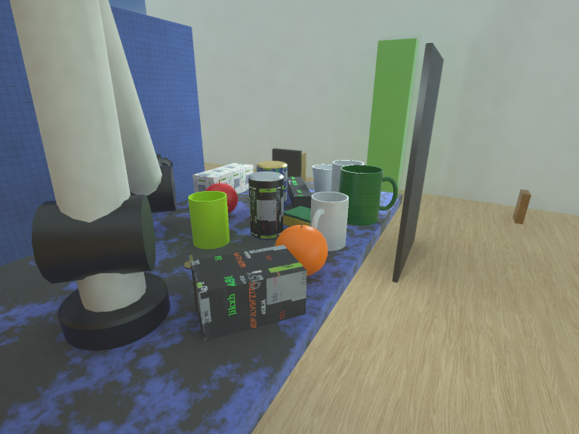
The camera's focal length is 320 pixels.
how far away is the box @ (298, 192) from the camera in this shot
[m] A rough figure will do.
0.80 m
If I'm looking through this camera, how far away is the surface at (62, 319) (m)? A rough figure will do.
0.34 m
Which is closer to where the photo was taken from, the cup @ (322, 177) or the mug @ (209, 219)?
the mug
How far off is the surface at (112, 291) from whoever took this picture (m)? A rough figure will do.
0.35 m
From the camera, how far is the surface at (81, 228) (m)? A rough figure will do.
0.32 m
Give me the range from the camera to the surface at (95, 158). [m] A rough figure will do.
0.31 m
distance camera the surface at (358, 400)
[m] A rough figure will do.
1.15 m
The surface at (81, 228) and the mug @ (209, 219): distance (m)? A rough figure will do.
0.25 m
